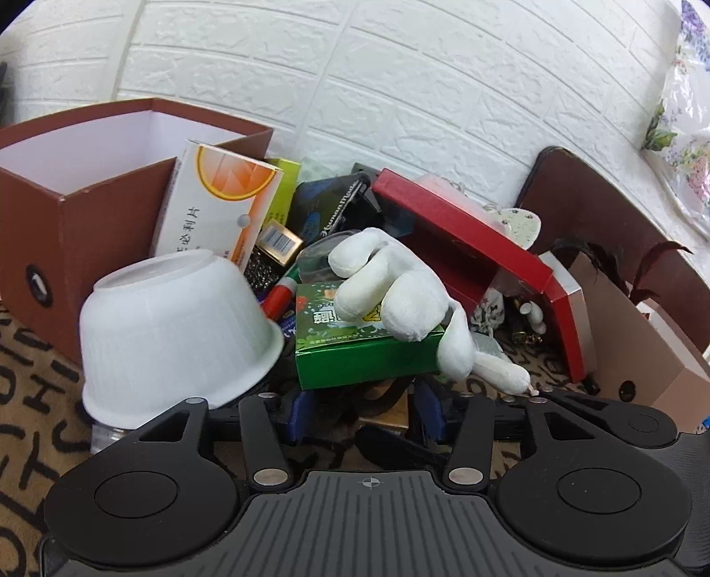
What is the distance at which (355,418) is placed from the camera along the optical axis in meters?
0.178

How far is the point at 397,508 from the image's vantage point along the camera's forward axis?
52mm

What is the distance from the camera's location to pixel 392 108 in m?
0.374

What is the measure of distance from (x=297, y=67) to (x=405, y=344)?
15.62 inches

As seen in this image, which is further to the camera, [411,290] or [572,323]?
[572,323]

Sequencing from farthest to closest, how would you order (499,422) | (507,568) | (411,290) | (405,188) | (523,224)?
(523,224) > (405,188) > (411,290) > (499,422) > (507,568)

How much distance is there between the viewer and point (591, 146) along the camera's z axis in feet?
1.263

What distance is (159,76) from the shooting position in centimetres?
32.0

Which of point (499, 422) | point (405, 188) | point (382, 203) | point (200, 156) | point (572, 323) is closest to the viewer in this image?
point (499, 422)

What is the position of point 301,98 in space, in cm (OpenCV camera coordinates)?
(-8.5, -26.0, 36.3)

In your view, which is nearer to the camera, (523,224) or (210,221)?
(210,221)

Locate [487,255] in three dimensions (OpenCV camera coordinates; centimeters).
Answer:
(7.7, -2.9, 20.2)

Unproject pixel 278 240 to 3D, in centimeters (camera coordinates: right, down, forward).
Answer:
(-6.4, -4.3, 22.8)

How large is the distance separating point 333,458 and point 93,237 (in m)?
0.163

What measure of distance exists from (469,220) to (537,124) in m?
0.315

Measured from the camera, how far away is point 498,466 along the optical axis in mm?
200

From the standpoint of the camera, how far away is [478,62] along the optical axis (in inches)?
13.16

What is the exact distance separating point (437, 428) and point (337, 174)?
15.27 inches

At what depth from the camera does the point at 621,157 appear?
38.7 cm

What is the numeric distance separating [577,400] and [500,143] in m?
0.374

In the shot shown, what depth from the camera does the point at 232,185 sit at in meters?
0.167

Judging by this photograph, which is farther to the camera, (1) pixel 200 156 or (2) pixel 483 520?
(1) pixel 200 156

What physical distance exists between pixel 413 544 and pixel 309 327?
3.68 inches
